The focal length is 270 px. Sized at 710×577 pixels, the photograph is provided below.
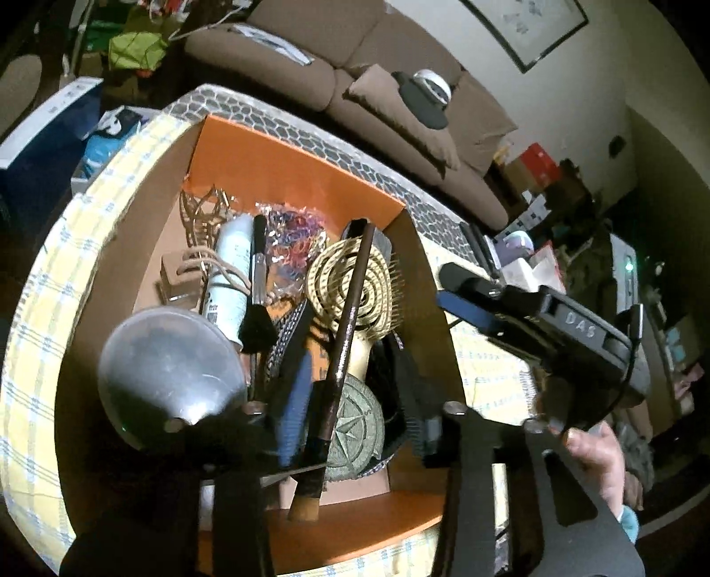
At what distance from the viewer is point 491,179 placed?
1621 millimetres

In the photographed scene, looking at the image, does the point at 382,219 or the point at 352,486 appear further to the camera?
the point at 382,219

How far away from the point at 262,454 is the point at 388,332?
0.192m

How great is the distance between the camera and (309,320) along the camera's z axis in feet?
0.655

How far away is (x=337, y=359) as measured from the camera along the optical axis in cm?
15.2

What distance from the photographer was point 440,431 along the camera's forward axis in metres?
0.073

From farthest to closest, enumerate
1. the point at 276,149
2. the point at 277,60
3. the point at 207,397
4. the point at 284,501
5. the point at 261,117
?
the point at 277,60 → the point at 261,117 → the point at 276,149 → the point at 284,501 → the point at 207,397

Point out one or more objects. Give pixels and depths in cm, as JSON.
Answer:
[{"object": "spiral hairbrush", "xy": [350, 284], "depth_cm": 19.2}, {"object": "long brown brush", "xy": [344, 342], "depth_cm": 16.1}, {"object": "orange box", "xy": [284, 164], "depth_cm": 23.3}]

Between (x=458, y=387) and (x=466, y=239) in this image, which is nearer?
(x=458, y=387)

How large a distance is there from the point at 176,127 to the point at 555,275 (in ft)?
2.868

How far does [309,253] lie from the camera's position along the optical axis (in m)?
0.237

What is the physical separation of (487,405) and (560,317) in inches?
13.35

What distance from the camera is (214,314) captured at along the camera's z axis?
168 millimetres

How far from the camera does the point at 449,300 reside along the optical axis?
8.13 inches

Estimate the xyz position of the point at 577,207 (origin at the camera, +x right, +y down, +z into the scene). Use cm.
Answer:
(212.5, -74.2, 186.8)

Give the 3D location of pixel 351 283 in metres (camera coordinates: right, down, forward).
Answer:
(-0.001, -0.002, 0.193)

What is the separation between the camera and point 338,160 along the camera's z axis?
46.7cm

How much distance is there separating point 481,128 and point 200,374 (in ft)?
6.093
